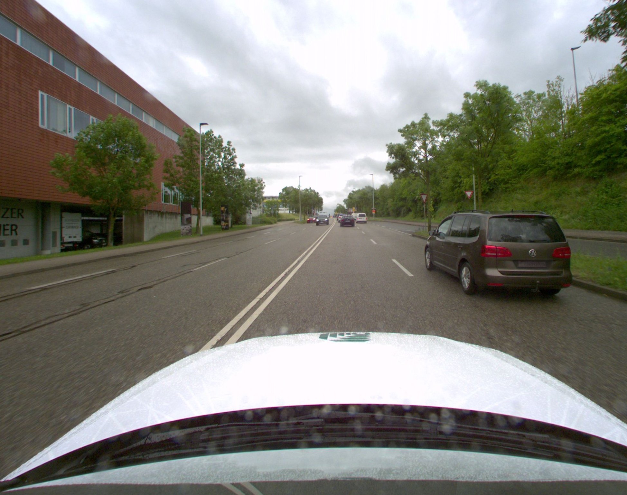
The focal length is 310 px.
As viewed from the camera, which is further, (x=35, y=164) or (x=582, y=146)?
(x=35, y=164)

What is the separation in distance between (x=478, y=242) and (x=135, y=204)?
23.4 metres

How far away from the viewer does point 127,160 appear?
20.2m

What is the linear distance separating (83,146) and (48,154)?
13.3 ft

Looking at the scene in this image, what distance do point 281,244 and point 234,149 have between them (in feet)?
61.0

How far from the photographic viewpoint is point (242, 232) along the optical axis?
3541 centimetres

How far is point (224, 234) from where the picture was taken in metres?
31.5

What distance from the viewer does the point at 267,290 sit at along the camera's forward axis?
6729mm

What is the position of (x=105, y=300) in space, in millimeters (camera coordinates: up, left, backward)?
(-1041, 4239, -6986)

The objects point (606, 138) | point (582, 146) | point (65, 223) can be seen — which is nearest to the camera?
point (606, 138)

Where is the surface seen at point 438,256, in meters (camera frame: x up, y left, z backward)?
(-0.23, -3.10, -7.49)

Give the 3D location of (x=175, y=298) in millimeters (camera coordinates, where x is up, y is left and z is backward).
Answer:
(-979, 2737, -6725)

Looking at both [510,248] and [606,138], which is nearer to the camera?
[510,248]

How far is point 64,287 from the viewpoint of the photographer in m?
9.03

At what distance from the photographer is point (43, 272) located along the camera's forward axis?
40.6ft

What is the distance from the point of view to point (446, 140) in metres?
13.7

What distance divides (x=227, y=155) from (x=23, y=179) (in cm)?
1573

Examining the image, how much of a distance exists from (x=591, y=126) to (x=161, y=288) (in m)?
23.1

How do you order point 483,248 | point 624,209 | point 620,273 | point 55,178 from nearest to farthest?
point 483,248
point 620,273
point 624,209
point 55,178

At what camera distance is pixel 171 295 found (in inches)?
273

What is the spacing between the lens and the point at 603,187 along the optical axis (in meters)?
16.1

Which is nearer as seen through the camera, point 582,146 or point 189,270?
point 189,270

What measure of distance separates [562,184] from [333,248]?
59.0ft
